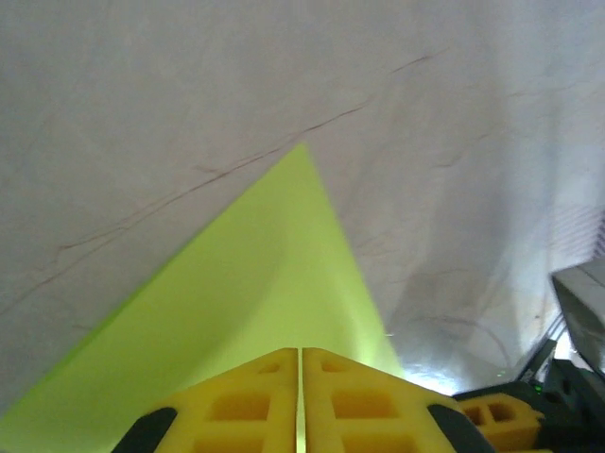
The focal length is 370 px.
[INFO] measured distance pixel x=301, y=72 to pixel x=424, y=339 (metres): 0.155
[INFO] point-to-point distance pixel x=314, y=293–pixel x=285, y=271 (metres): 0.018
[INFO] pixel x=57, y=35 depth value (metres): 0.063
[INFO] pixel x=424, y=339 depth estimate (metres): 0.197
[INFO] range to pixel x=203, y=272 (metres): 0.094
